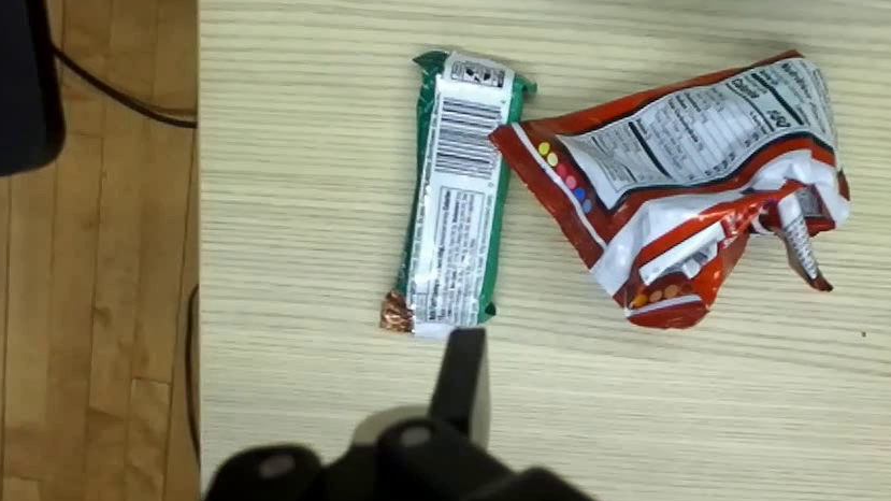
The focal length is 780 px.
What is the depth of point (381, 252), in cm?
36.9
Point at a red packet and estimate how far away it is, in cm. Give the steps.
Location: (685, 169)
Edge pixels: (565, 234), (837, 163)
Size in the image = √((837 - 565)² + (234 - 163)²) = 281 px
True size ≈ 10.9 cm
Distance from the camera = focal length · true size / size in the image = 780 · 10.9 / 281 = 30.3 cm
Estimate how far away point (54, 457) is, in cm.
115.7
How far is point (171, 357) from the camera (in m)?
1.127
